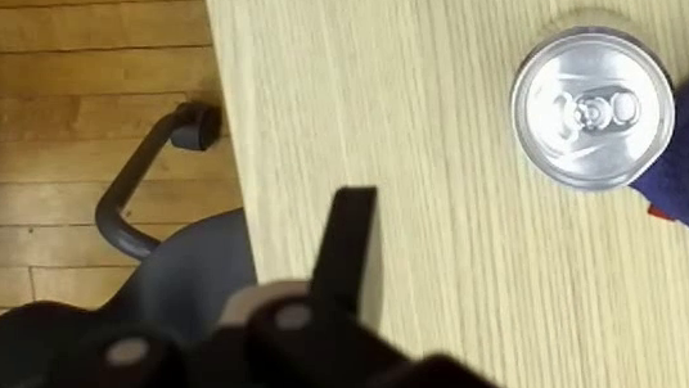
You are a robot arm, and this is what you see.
Which lies at a shorter distance from the camera: the spot at x=170, y=35 or the spot at x=39, y=325? Answer in JSON.

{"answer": "spot at x=39, y=325"}

Which lies at a shorter distance from the camera: the spot at x=268, y=48 or the spot at x=579, y=147? Answer in JSON.

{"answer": "spot at x=579, y=147"}

Which lies at a shorter distance from the camera: the spot at x=215, y=297 or the spot at x=8, y=7? Answer in JSON.

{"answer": "spot at x=215, y=297"}

Give me the range from the camera to the spot at x=363, y=165. I need it in inches. Answer in JSON.

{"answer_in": 17.1}

Distance of the spot at x=170, y=35 relative to the spot at x=363, y=165 (inches)? Answer in JSON.

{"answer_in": 32.3}

Please determine how far apart the spot at x=39, y=325 and the spot at x=579, y=147 are. I need it in inches. Answer in JSON.

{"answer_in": 16.4}

